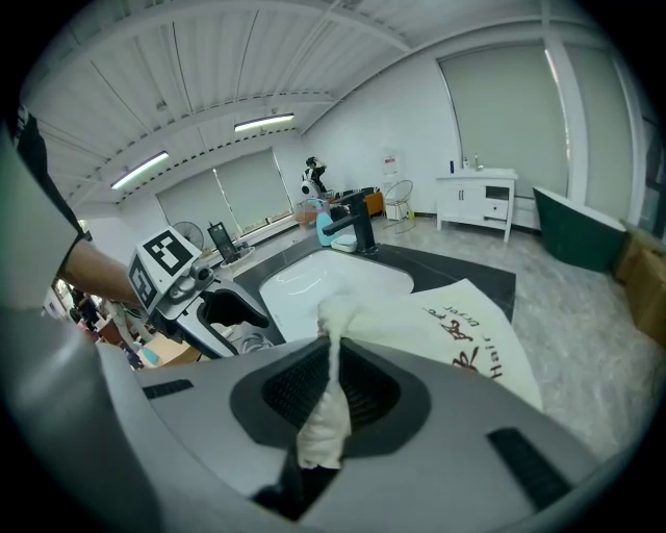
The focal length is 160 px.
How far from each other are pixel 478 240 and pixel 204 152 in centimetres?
577.2

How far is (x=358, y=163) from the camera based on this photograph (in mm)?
3119

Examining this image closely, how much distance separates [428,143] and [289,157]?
3.86 meters

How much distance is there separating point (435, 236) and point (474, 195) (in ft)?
2.35

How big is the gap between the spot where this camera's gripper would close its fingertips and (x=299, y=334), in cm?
21.6

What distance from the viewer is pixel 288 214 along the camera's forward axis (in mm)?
4776

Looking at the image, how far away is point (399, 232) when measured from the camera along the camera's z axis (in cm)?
232.0

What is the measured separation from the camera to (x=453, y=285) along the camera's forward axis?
0.25m

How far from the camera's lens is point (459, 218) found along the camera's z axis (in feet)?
5.57

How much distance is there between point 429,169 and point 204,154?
16.997 feet

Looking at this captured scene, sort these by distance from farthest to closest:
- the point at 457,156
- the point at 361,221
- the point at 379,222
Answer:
the point at 379,222, the point at 457,156, the point at 361,221

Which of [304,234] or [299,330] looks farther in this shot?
[304,234]

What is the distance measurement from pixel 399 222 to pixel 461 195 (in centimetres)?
122.3

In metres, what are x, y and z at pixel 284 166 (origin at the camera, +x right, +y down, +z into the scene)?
(-1.499, -2.925, 4.168)

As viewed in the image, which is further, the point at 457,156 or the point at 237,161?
the point at 237,161

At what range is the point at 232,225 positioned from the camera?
159.17 inches

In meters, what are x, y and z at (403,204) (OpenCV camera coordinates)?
(1.221, -1.055, 2.589)

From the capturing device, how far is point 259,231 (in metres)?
4.33

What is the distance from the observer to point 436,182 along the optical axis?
1699 mm

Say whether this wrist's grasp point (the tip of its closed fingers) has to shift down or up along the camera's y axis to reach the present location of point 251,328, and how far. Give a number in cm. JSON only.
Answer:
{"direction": "down", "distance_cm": 9.9}

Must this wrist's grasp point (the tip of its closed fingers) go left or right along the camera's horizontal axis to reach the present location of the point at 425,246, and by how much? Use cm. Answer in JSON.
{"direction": "right", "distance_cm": 112.0}

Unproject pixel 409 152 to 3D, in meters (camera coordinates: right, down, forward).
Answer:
(1.234, -1.838, 2.145)

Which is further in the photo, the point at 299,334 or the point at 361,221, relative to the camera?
the point at 361,221

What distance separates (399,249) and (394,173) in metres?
2.72

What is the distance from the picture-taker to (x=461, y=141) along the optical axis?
149.7 centimetres

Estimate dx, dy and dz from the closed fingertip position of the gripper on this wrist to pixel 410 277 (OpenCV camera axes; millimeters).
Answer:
(179, -22, 231)

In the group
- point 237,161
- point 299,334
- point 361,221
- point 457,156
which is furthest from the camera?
point 237,161
